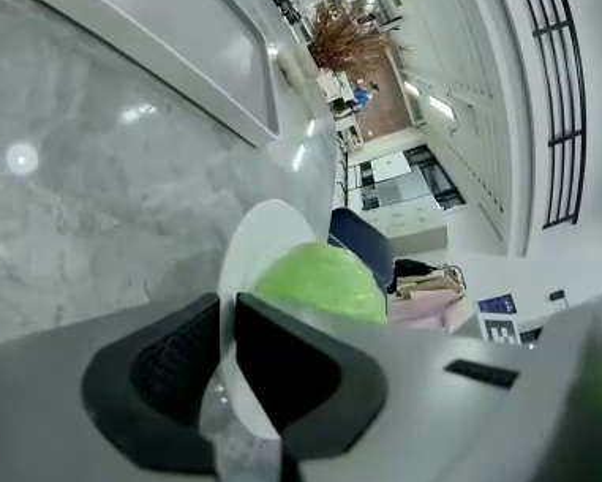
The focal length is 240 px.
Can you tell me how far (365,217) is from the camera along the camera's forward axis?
4.651 metres

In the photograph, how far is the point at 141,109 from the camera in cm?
13.5

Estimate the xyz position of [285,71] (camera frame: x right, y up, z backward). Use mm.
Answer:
(-16, 395, -483)

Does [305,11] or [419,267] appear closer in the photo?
[305,11]

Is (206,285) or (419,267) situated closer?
(206,285)

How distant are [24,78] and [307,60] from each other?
543 mm

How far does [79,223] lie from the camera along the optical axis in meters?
0.096

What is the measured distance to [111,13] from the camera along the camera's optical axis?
8.0 cm

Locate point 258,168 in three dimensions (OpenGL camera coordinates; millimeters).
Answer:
(-51, 91, -291)

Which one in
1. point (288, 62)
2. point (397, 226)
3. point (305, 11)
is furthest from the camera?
point (397, 226)

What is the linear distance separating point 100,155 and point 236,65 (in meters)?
0.246

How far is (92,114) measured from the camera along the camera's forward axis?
0.325ft

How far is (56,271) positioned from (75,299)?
0.019 meters

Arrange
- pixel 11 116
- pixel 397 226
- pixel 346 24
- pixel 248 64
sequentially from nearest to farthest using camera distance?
pixel 11 116 → pixel 248 64 → pixel 346 24 → pixel 397 226

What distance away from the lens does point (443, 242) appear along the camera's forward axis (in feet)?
12.928

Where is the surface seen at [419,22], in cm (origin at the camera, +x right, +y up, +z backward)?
(249.1, 367.0, -327.8)

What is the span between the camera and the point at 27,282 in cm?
7.0

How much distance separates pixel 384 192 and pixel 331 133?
517.5cm

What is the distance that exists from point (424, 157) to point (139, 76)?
7376mm

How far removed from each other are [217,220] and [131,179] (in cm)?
8.9

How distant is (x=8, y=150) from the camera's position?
5.6cm

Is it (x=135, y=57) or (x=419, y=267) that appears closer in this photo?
(x=135, y=57)

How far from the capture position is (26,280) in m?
0.069
